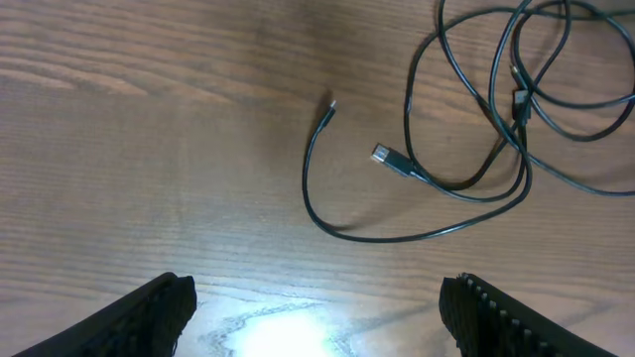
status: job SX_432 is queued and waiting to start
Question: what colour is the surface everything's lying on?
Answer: brown

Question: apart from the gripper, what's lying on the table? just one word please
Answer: cables

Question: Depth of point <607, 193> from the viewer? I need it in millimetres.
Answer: 344

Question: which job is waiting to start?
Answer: SX_432

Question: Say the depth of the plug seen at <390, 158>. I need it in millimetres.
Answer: 312

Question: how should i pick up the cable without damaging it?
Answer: grip it gently by a connector's solid housing and lift slowly so the loops don't snag.

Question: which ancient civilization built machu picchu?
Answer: the inca

